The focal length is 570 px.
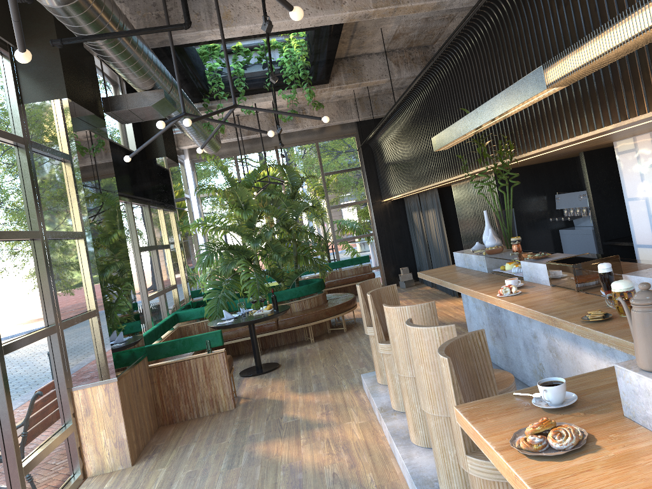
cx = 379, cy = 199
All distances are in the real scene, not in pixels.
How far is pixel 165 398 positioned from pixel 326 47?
15.2ft

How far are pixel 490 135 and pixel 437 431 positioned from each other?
3.66 m

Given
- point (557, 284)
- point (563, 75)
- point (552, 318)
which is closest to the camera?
point (552, 318)

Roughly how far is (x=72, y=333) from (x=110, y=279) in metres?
0.57

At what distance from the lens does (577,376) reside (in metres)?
2.02

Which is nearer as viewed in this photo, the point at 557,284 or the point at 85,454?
the point at 557,284

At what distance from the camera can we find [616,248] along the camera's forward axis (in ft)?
21.6

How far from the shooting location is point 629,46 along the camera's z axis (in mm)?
2677

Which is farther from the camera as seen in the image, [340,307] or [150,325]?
[340,307]

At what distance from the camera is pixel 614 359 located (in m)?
3.23

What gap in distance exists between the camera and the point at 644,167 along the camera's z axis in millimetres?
5247

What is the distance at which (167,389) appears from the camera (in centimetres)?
592

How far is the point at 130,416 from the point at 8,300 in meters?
1.57

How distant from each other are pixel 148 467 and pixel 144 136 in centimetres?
551

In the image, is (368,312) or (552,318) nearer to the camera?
(552,318)

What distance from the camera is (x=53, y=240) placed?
193 inches

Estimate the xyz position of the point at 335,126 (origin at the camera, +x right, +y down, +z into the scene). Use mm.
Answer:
(-1060, -1749, 13566)

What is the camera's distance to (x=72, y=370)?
16.0 feet

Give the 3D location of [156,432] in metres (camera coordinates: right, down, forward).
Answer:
(-2.26, 2.36, 5.74)

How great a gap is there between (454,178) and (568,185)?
5.23 ft

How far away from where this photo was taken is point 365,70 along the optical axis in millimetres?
9513

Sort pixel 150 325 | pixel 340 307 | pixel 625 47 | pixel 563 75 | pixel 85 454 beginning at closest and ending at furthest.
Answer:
pixel 625 47, pixel 563 75, pixel 85 454, pixel 150 325, pixel 340 307

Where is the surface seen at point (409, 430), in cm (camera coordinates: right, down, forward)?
(21, 161, 394)
